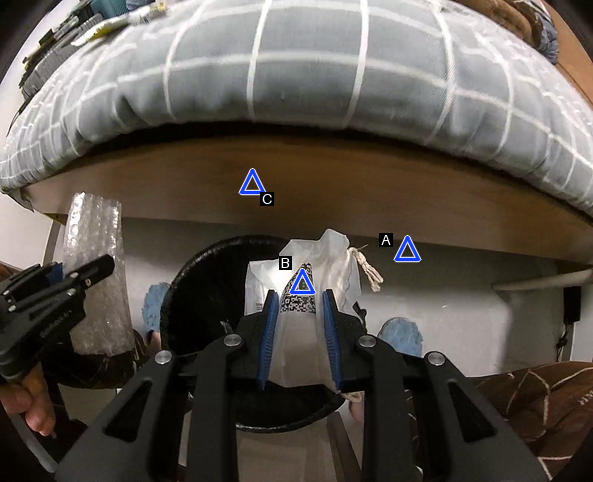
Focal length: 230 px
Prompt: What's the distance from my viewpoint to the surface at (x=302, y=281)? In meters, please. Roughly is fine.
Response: 0.12 m.

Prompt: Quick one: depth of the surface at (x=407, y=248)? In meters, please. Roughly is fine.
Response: 0.54 m.

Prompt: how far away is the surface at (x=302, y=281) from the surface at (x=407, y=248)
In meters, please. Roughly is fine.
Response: 0.50 m.

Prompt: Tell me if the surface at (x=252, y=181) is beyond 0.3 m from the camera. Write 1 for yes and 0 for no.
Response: 0

